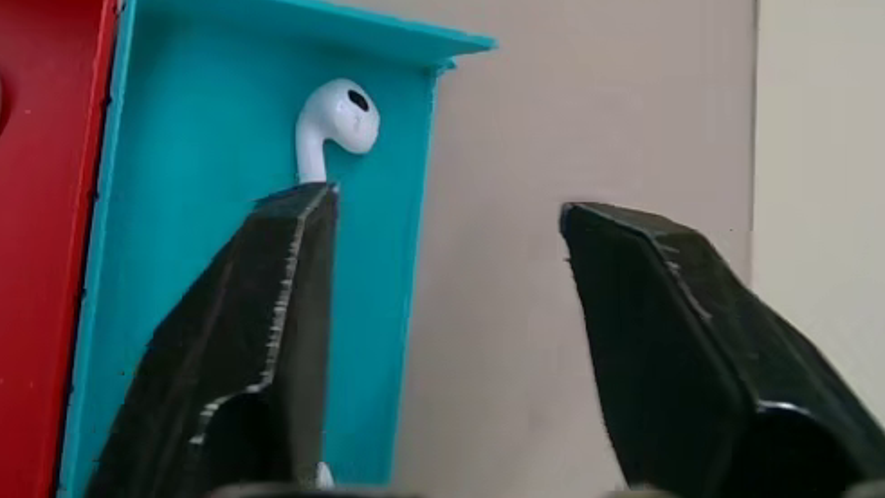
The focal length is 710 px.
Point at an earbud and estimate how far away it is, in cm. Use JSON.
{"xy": [336, 123], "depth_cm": 15.2}
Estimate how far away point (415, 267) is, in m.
0.163
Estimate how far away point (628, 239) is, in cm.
8.2
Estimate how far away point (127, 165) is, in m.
0.140
